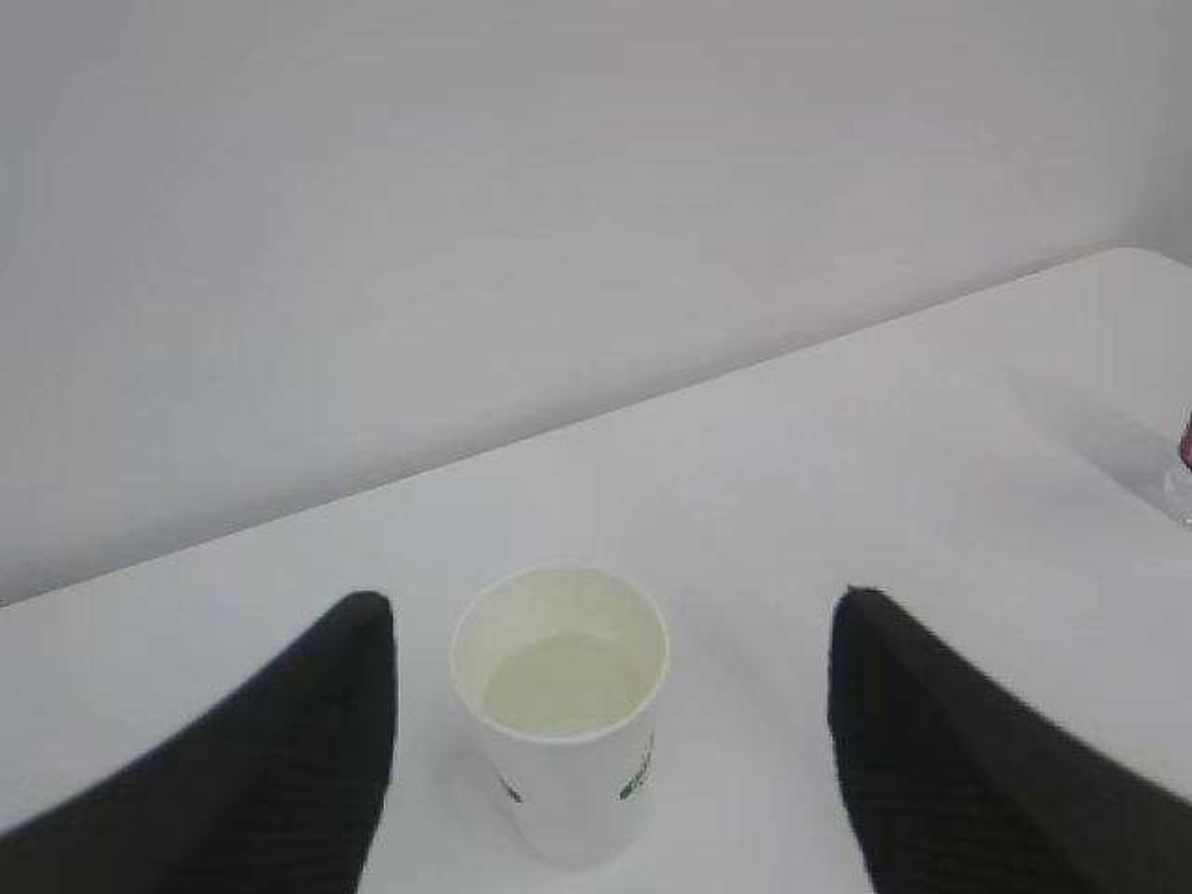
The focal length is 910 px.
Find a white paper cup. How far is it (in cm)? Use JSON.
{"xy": [572, 777], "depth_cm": 33.2}
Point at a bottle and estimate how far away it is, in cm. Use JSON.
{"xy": [1178, 485], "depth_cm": 54.7}
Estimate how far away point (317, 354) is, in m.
0.566
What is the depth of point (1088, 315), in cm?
72.5
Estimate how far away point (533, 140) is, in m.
0.544
